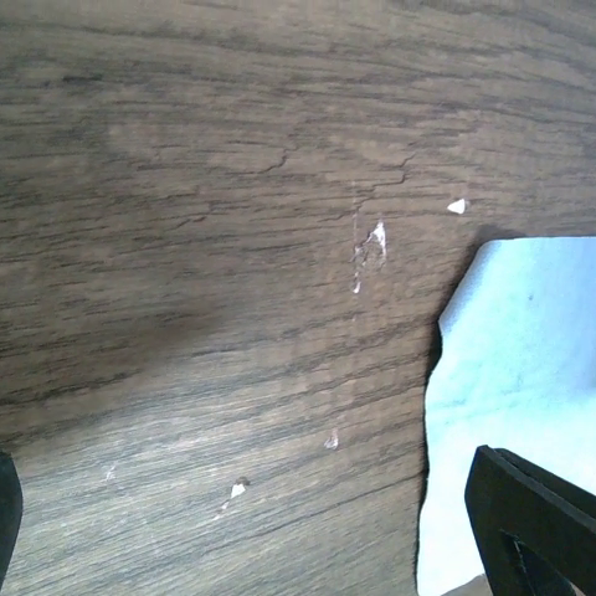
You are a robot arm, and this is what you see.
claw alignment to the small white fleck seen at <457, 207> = 7.3 cm right / 3.1 cm up
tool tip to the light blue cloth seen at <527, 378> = 15.2 cm
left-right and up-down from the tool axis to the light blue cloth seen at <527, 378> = 11.5 cm right / 3.8 cm down
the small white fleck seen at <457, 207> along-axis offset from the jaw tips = 9.1 cm
